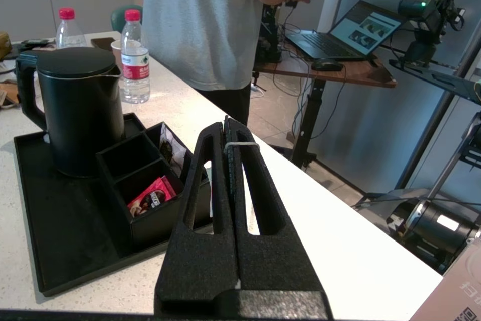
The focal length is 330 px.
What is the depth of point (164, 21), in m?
0.99
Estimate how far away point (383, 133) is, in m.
1.57
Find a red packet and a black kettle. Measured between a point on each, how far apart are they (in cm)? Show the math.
Red packet: pixel (159, 192), depth ≈ 46.9 cm
Black kettle: pixel (79, 73), depth ≈ 47.7 cm
Offset in the image plane ≈ 21.0 cm
Depth offset = 47.7 − 46.9 = 0.8 cm
Straight-line distance = √(offset in the image plane² + depth offset²) = √(21.0² + 0.8²) = 21.0 cm
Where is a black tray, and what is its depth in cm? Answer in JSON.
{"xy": [83, 247], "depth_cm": 44.6}
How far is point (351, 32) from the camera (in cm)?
139.9
